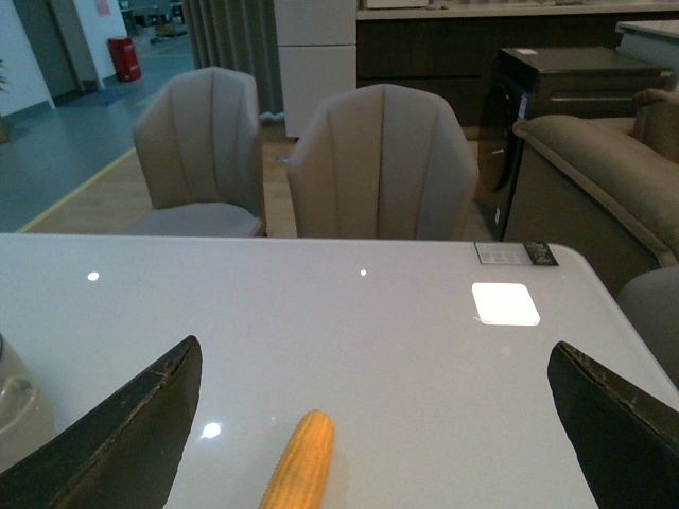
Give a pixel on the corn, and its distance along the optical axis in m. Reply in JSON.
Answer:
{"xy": [299, 462], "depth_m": 0.372}

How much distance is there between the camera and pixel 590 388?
0.084m

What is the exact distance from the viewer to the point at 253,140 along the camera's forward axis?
1.224 meters

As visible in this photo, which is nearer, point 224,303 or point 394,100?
point 224,303

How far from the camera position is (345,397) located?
1.672ft

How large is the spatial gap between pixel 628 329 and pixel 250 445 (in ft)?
1.826

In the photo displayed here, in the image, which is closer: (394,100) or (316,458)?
(316,458)

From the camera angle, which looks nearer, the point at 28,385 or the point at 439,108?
the point at 28,385

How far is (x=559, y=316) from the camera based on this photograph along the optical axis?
643 mm

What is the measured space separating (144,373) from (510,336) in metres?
0.601

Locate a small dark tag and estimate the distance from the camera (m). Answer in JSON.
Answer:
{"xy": [515, 253], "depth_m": 0.785}

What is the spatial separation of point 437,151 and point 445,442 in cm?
70.2

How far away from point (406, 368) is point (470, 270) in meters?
0.268

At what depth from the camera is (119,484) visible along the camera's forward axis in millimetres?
69

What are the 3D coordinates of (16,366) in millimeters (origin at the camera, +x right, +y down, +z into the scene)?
(-301, 100, 390)

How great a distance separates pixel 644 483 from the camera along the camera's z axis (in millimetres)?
73

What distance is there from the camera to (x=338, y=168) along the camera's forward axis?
40.41 inches

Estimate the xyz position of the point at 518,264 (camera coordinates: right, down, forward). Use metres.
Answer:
(0.321, 0.009, 0.757)

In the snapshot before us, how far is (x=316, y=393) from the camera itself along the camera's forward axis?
1.682 ft
